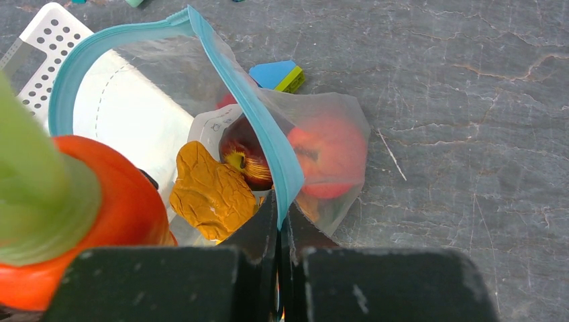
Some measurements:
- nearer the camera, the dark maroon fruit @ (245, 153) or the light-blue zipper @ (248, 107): The light-blue zipper.
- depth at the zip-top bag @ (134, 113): 12.7 inches.
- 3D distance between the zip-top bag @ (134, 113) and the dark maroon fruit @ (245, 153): 6.0 inches.
